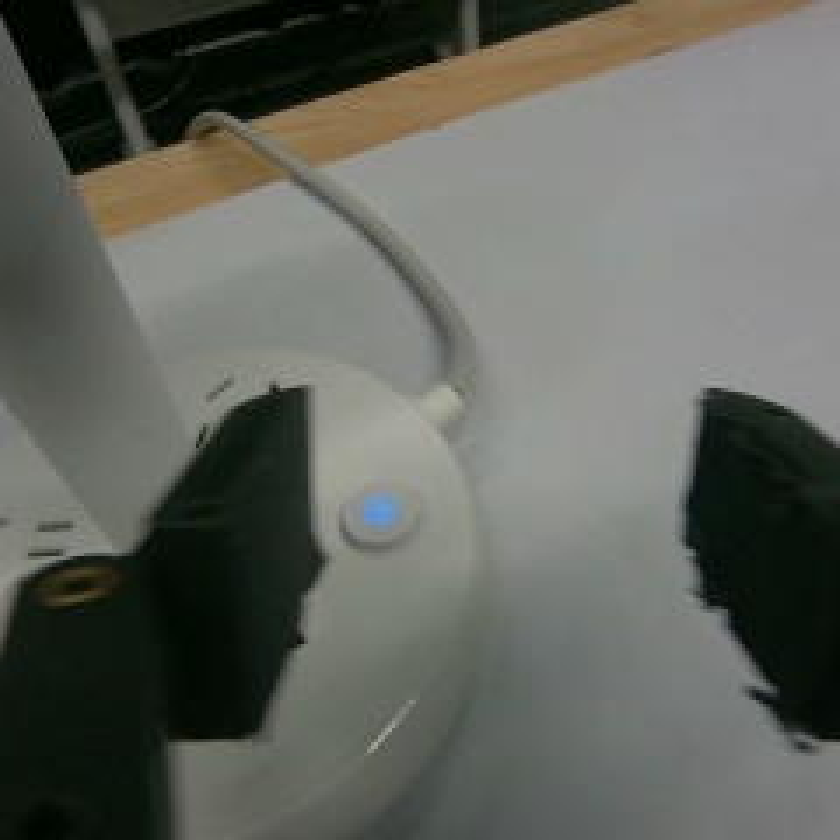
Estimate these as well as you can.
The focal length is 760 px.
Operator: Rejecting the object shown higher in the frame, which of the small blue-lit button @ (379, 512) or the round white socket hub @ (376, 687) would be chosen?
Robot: the round white socket hub
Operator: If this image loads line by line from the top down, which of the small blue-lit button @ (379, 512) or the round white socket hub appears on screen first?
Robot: the small blue-lit button
